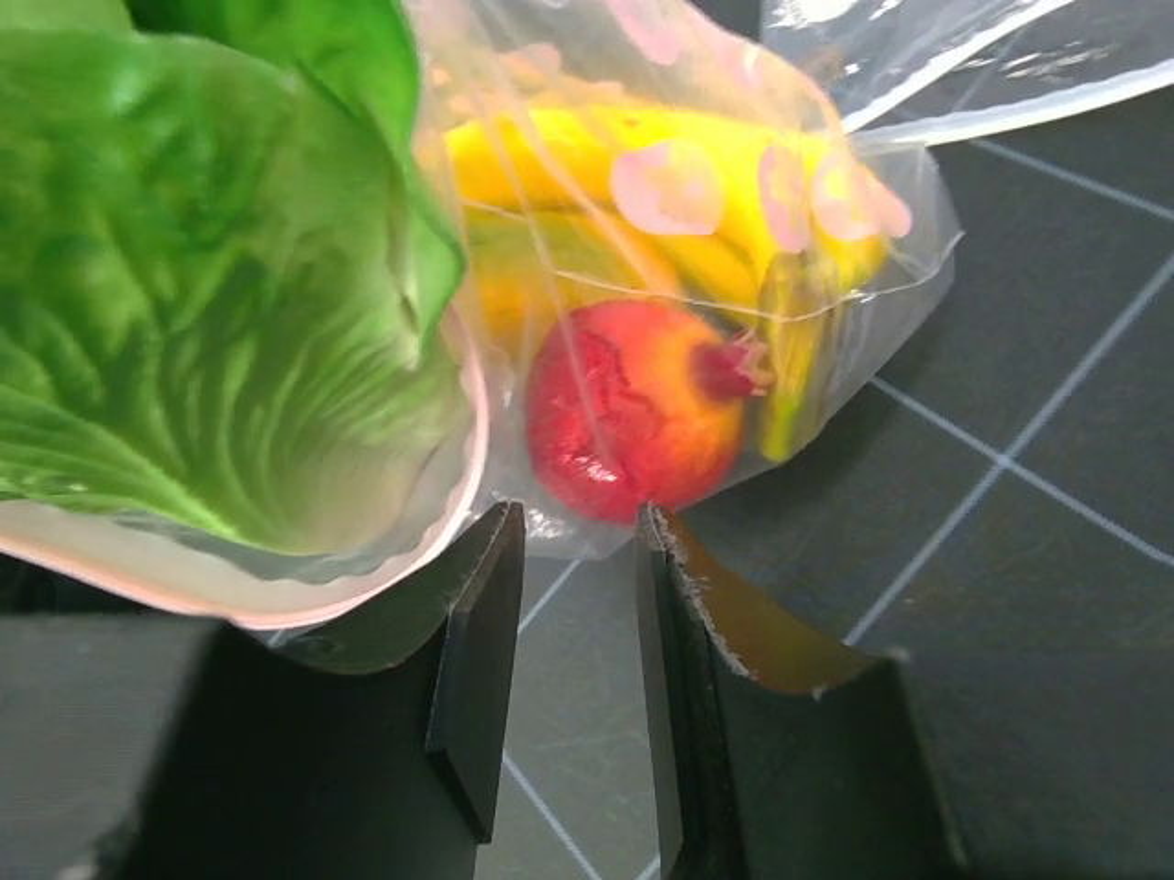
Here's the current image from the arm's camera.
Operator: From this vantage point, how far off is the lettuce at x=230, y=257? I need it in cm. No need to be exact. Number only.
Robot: 8
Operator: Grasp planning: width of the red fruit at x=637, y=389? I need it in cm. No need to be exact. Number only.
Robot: 6
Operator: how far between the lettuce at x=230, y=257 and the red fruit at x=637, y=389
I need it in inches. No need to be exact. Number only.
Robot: 4
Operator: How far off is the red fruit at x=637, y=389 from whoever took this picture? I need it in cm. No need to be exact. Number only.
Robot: 18
